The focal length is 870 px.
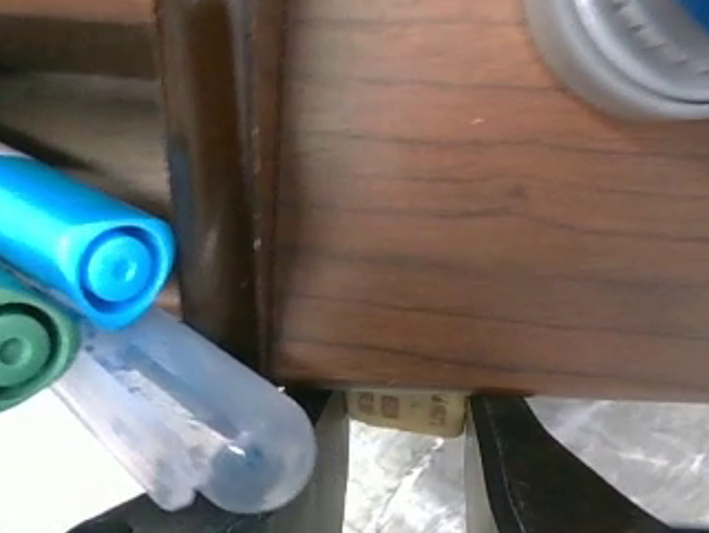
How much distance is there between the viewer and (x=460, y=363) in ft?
0.358

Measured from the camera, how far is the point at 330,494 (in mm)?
125

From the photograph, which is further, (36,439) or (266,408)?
(36,439)

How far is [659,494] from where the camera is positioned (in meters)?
0.202

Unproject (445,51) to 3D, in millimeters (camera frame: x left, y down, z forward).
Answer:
(-11, -26, 104)

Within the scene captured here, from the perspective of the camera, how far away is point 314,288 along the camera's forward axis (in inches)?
4.23

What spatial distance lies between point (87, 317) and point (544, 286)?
0.175 ft

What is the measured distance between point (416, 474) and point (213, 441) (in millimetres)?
123

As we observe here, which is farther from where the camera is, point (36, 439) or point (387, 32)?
point (36, 439)

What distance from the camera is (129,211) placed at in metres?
0.094

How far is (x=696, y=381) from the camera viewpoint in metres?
0.109

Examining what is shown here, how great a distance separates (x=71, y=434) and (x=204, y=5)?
0.146m

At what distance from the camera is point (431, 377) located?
109 millimetres

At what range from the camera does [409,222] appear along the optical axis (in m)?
0.106

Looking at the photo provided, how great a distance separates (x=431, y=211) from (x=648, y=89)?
0.030 meters

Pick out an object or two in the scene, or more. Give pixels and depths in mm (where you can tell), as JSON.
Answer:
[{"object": "small tan eraser", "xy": [409, 408]}, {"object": "blue-capped pen", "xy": [67, 237], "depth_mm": 90}, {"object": "clear-capped pen", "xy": [191, 414]}]

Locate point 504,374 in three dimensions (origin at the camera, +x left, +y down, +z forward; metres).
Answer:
(-0.019, 0.014, 0.109)

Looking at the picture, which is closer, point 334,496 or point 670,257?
point 670,257
